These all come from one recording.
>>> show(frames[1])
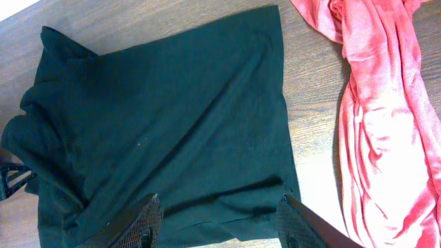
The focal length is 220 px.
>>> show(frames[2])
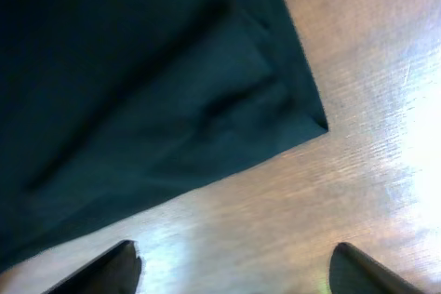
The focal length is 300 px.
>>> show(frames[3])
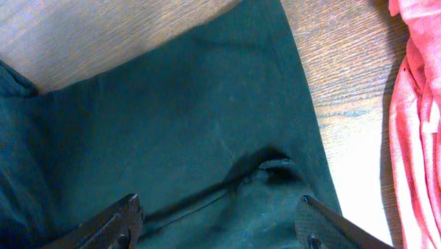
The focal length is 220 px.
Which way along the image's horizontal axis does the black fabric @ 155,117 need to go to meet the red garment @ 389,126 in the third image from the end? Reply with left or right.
right

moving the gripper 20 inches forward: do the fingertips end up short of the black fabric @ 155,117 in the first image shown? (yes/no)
no

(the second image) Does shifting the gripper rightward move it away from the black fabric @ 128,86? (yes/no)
yes

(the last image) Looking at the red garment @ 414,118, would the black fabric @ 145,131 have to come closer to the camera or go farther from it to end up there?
closer

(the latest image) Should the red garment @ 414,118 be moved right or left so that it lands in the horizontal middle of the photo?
left

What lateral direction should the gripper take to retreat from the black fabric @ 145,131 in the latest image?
right

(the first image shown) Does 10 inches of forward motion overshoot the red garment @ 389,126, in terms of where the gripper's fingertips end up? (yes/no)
yes

